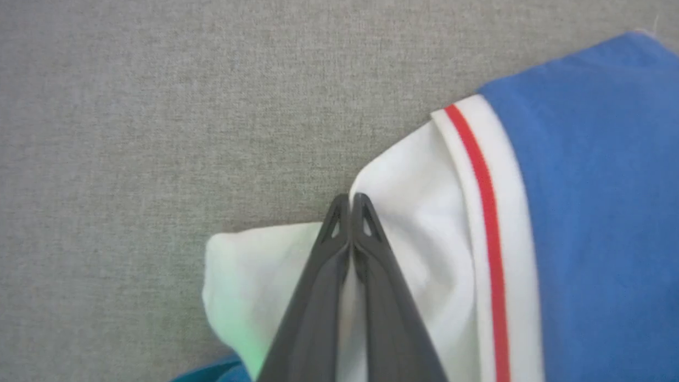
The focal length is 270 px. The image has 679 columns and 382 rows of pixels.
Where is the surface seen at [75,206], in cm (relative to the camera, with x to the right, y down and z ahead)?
(-12.9, 0.8, 12.7)

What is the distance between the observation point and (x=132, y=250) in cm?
12.2

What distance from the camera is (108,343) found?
0.398 feet

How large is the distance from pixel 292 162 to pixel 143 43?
100mm

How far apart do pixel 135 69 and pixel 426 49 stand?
0.140 m

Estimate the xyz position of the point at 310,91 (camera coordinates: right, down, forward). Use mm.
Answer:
(-13, -45, 118)

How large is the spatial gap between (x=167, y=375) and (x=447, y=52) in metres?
0.190

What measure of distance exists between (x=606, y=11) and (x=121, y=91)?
0.773ft

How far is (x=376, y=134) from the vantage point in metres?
0.114

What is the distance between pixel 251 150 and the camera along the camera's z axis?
119 millimetres

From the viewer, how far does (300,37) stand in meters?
0.121

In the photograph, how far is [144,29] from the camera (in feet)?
0.425

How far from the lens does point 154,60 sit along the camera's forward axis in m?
0.128

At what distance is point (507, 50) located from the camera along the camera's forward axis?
11.3 cm

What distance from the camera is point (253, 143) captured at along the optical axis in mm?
119

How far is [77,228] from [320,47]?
14.5 cm

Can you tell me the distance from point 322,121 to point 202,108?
0.187 feet

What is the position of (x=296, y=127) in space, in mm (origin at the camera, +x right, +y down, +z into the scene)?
(-19, -28, 118)
